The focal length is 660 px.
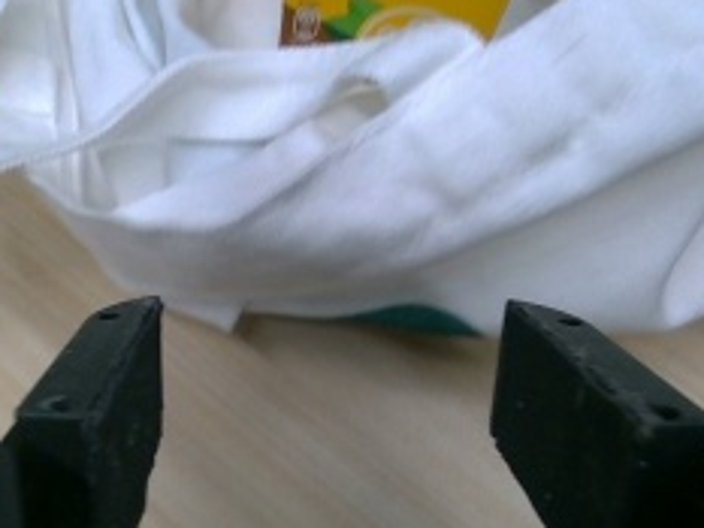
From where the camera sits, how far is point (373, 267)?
0.463 ft

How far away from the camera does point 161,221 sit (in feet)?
0.44

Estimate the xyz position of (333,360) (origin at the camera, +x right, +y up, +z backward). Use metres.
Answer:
(-0.005, -0.026, -0.178)

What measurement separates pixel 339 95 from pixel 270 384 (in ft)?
0.25

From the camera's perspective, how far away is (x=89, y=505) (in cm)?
6.5

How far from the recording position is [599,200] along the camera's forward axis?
0.474 ft

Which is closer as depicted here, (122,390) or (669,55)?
(122,390)

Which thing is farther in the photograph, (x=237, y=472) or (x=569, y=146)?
(x=237, y=472)

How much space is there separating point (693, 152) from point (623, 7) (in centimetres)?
3.2

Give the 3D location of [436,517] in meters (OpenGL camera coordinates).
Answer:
(0.021, -0.063, -0.164)

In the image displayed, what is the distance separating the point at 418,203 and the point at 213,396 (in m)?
0.08

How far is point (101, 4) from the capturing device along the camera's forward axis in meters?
0.19

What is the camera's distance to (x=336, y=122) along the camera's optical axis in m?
0.14

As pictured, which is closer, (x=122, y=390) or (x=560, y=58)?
(x=122, y=390)

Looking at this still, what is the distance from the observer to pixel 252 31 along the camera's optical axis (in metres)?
0.23

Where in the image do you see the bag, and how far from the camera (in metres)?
(533, 161), 0.133 metres

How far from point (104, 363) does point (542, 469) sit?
59 millimetres

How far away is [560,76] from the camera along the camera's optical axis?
0.437 ft
